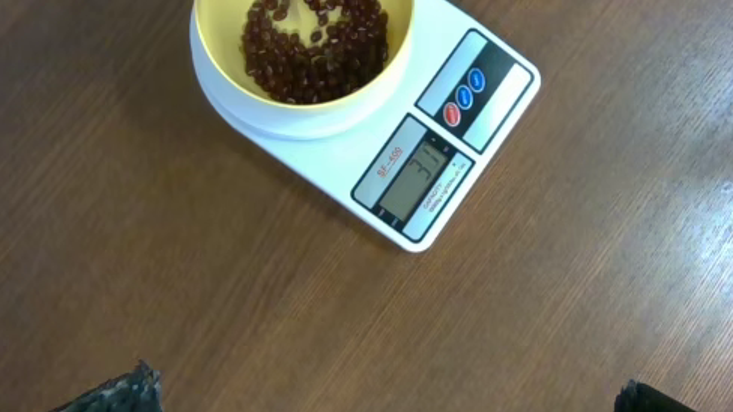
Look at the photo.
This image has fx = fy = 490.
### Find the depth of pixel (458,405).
About 0.314m

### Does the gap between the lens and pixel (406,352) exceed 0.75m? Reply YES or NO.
NO

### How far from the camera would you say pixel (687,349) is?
About 0.311m

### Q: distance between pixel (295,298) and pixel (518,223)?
About 0.161m

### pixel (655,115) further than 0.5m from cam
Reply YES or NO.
NO

